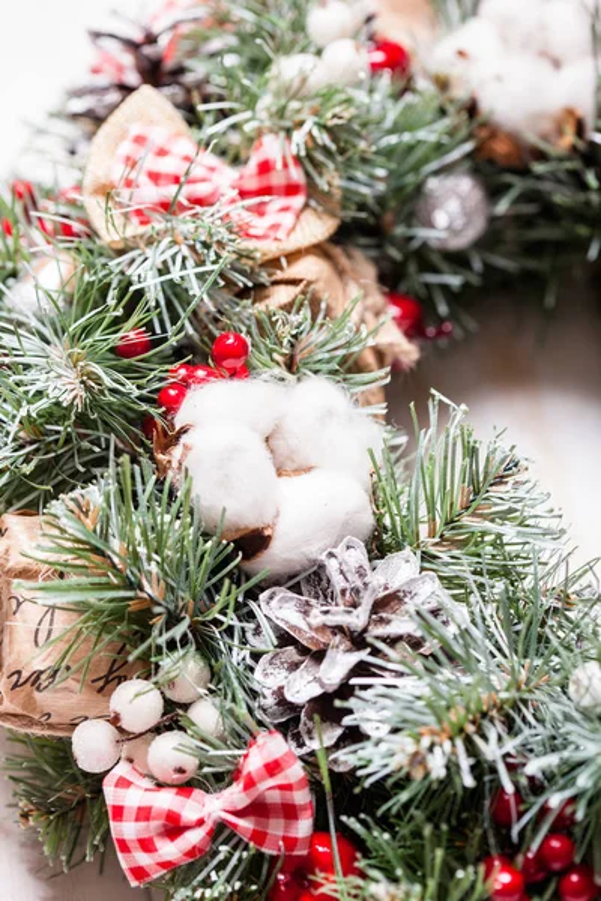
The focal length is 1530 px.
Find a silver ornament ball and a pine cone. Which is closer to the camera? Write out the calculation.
Silver ornament ball: pixel (454, 210), depth ~ 57.4 cm
Pine cone: pixel (340, 637), depth ~ 41.4 cm
Compare the depths: 41.4 < 57.4
Closer to the camera: pine cone
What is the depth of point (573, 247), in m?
0.614
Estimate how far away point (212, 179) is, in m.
0.500
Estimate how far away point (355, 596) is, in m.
0.423
